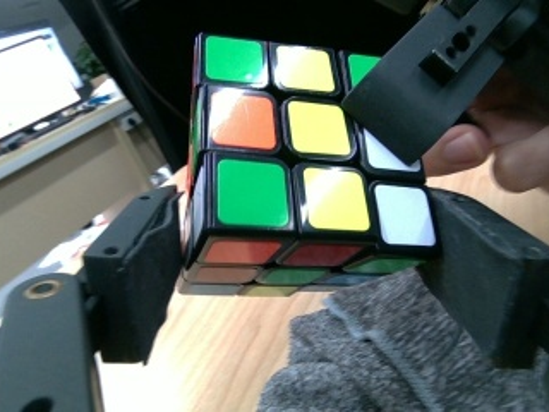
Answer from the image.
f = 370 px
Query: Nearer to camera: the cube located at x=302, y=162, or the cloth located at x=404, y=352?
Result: the cube
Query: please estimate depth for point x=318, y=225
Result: 7.7 centimetres
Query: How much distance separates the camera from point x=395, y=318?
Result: 17.2 centimetres
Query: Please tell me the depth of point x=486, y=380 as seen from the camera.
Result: 14.7 centimetres
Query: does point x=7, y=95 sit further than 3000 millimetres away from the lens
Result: no
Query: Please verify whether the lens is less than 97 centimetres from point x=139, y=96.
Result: no
